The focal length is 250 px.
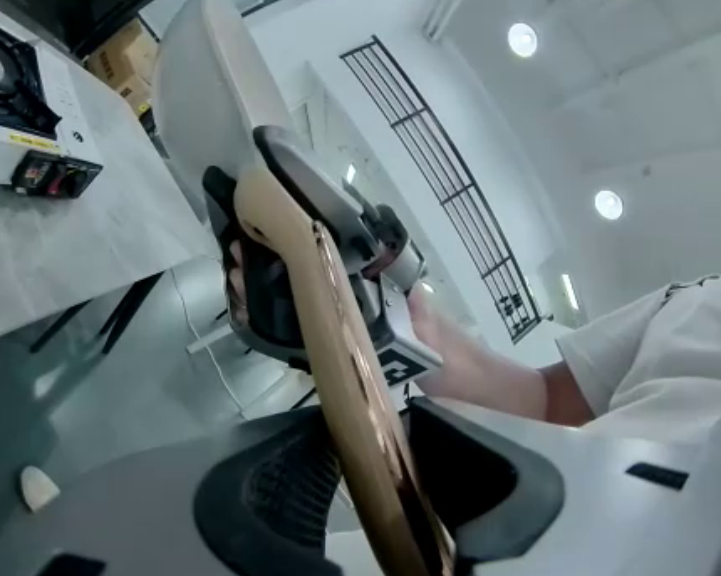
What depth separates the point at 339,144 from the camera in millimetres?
3854

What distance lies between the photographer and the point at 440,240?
12.250ft

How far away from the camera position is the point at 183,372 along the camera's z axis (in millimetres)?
1219

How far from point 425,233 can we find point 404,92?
6.984 feet

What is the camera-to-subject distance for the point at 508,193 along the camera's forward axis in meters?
3.547

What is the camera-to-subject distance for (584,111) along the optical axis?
2.172 metres

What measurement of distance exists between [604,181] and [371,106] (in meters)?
3.516

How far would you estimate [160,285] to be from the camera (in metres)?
1.505

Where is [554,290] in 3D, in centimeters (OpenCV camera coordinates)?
(356.7, 5.6, 396.0)

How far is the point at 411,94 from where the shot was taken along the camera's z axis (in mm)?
3098

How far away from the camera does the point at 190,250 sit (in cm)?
58.2

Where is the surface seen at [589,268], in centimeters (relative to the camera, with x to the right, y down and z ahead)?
(387.0, -32.0, 336.8)

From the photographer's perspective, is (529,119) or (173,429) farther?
(529,119)

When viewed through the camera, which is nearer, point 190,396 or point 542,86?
point 190,396

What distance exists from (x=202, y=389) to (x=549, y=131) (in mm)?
4840

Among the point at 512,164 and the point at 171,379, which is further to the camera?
the point at 512,164

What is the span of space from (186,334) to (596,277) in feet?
17.958

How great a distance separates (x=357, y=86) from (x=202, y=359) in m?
3.758

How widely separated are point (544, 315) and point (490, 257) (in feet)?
5.620

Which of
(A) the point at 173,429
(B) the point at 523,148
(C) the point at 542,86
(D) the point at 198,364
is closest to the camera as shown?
(A) the point at 173,429

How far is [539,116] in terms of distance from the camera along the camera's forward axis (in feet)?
8.961

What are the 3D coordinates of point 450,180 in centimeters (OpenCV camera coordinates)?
(133.9, -163.6, 350.2)

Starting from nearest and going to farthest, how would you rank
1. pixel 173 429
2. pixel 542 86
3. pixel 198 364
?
pixel 173 429 < pixel 198 364 < pixel 542 86
